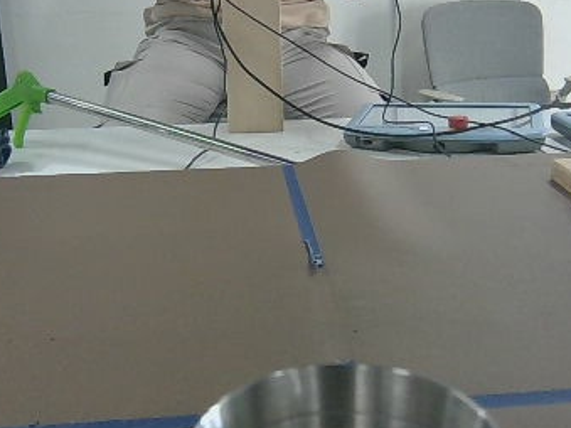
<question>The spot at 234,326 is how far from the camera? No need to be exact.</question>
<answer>From the viewpoint of this photo, the spot at 234,326 is 16 inches away.</answer>
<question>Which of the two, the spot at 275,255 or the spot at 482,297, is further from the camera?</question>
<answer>Of the pair the spot at 275,255 and the spot at 482,297, the one farther out is the spot at 275,255.</answer>
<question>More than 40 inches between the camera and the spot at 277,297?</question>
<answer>no</answer>
